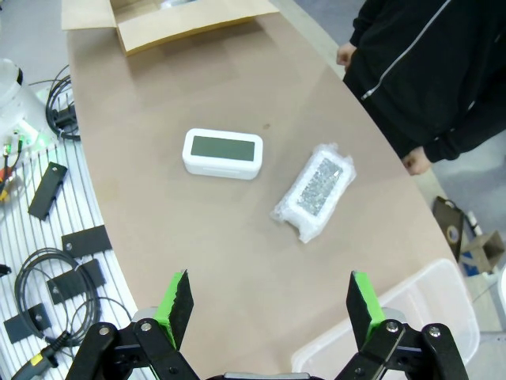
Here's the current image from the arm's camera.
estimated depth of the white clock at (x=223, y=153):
48.2 centimeters.
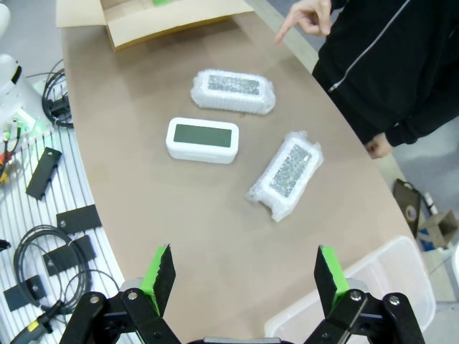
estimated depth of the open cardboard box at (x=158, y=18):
50.5 centimeters.
